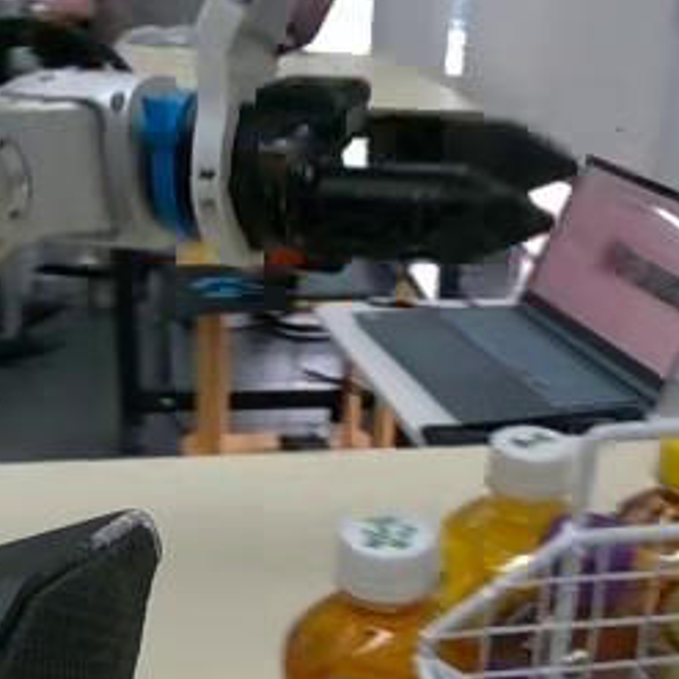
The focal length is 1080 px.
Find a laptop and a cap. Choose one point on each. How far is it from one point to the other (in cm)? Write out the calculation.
Laptop: at (633, 273), depth: about 124.8 cm
Cap: at (388, 556), depth: about 32.2 cm
Gap across the image: about 33.2 cm
Depth gap = 124.8 - 32.2 = 92.6 cm
Distance = sqrt(gap across the image^2 + depth gap^2) = sqrt(33.2^2 + 92.6^2) = 98.4 cm
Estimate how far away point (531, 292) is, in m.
1.362
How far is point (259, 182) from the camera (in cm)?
36.2
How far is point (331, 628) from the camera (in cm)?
33.5
